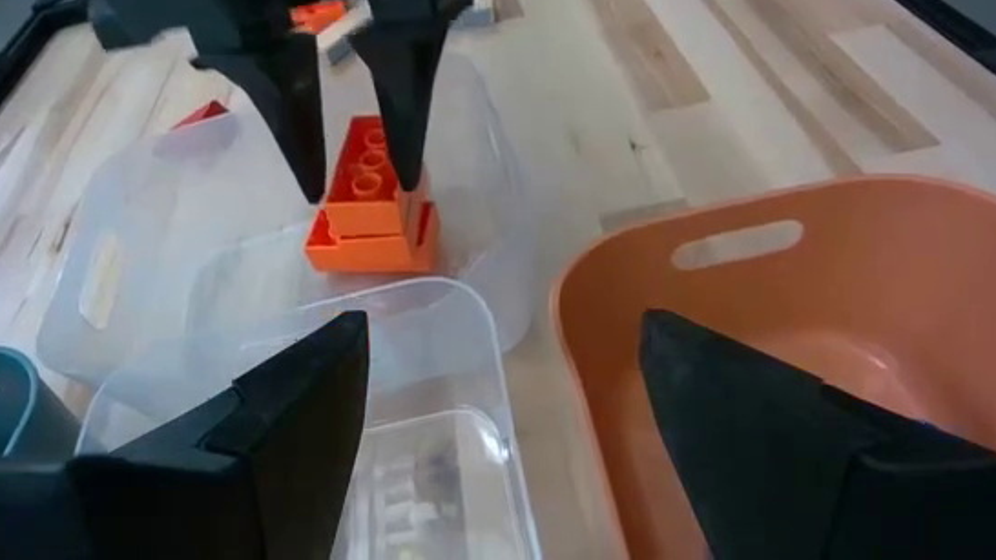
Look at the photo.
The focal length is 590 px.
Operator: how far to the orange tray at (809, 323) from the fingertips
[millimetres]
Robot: 182 millimetres in a straight line.
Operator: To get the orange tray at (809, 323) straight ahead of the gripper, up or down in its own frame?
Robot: Move the gripper down.
